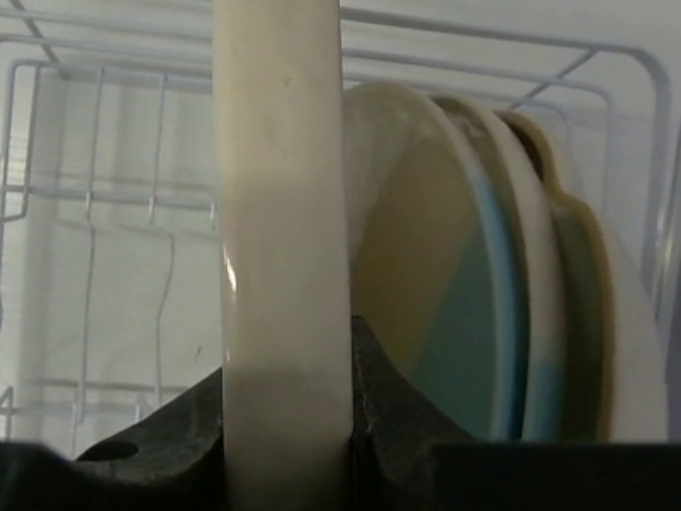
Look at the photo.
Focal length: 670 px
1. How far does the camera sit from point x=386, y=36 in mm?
367 millimetres
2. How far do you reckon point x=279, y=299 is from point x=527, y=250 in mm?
116 millimetres
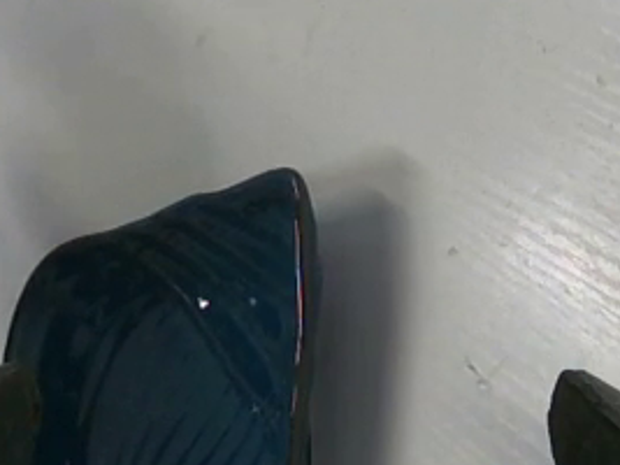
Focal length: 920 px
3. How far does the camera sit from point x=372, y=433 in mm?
246 millimetres
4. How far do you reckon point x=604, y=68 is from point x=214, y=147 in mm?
134 millimetres
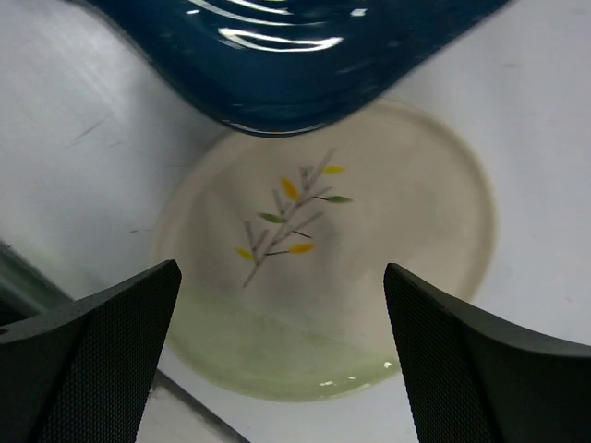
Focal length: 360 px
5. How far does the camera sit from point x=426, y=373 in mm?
101 millimetres
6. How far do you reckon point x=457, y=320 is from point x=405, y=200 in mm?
134 millimetres
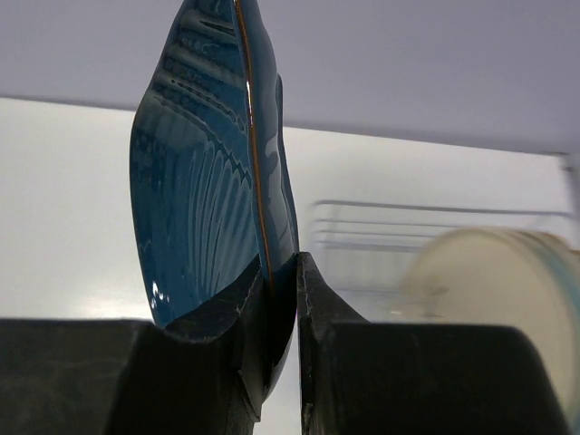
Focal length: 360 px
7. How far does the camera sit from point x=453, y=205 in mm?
513 millimetres
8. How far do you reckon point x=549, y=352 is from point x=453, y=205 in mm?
270 millimetres
